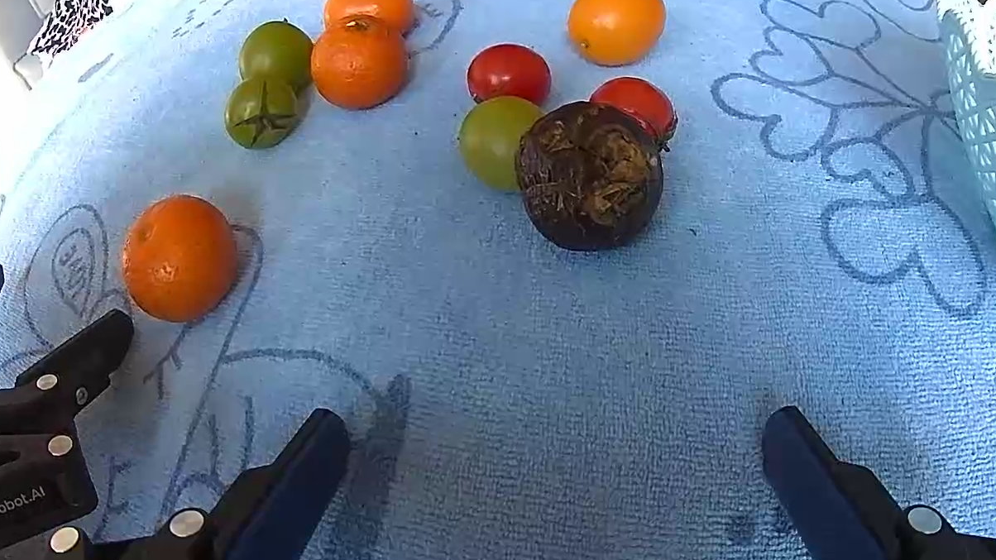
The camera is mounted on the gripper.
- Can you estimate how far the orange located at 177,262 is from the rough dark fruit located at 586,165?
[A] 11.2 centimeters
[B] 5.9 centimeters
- A
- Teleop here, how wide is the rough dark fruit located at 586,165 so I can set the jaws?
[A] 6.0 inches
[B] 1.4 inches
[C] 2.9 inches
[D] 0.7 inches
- B
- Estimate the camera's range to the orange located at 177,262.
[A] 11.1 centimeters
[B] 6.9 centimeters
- A
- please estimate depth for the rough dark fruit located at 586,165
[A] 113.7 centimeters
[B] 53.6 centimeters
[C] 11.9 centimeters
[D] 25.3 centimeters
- C
